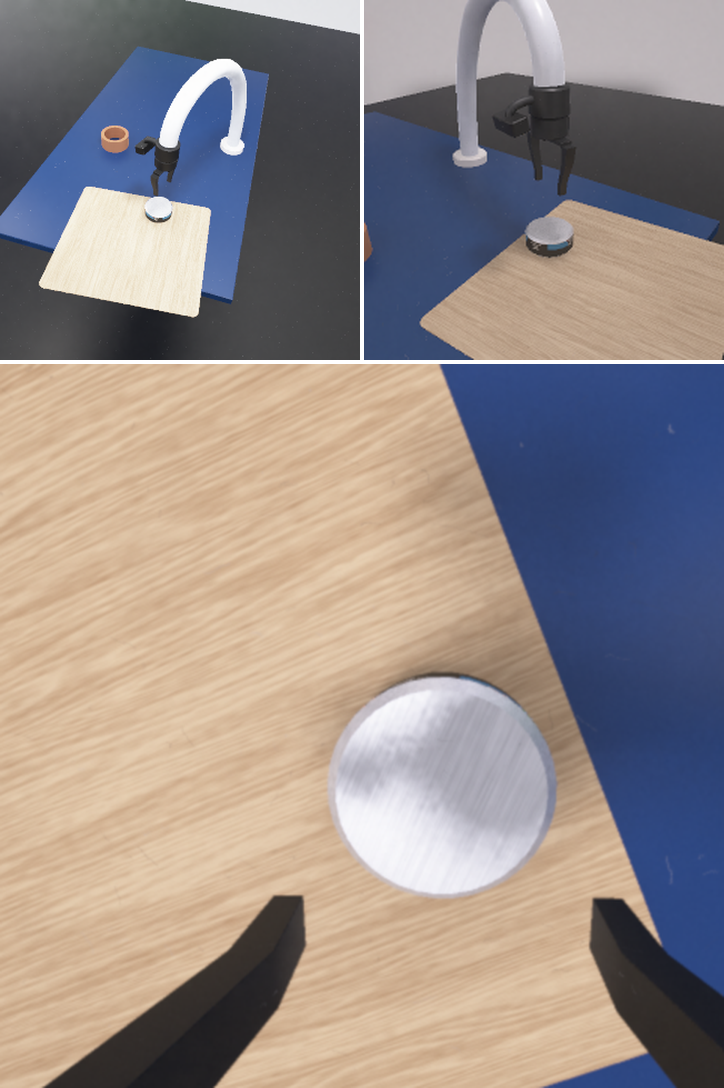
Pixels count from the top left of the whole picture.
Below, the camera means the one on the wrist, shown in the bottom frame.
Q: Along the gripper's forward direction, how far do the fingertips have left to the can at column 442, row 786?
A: 80 mm
